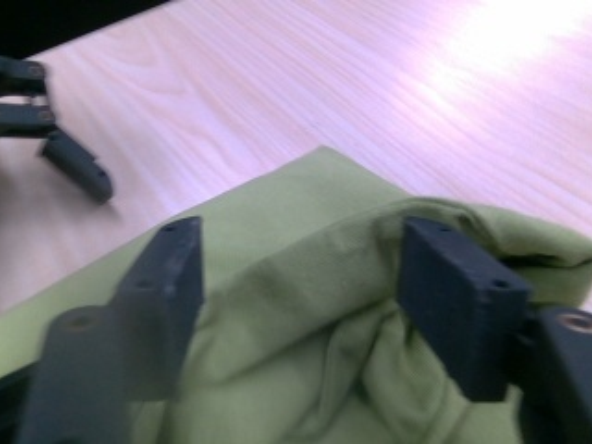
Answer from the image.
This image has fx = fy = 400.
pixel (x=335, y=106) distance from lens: 252mm
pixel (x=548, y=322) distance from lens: 67mm
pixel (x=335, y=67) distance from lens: 274mm
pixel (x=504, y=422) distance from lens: 130mm
